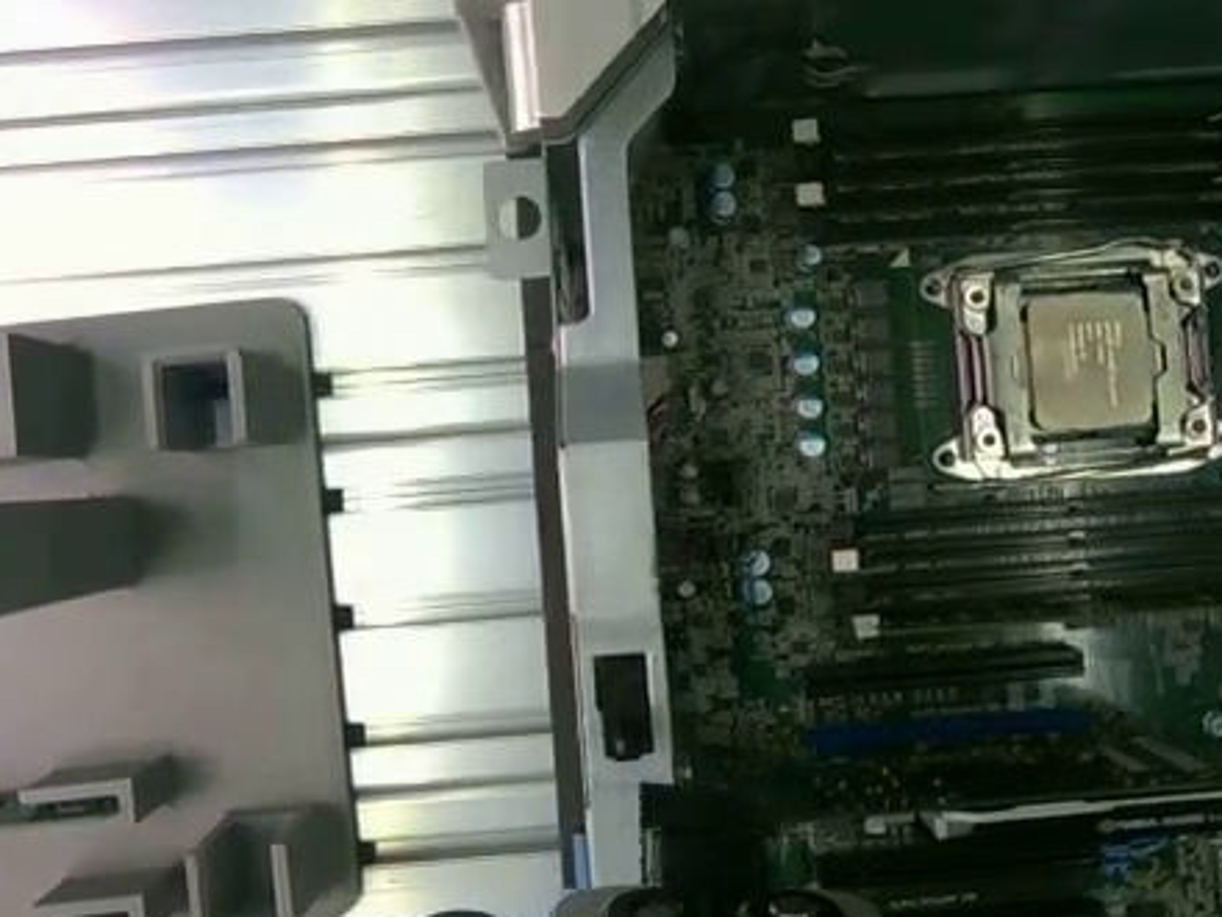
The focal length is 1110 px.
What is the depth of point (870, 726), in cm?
35.2
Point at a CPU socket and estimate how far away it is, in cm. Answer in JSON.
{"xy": [1087, 365], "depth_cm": 35.4}
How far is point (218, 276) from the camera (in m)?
0.375
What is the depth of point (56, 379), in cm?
34.9
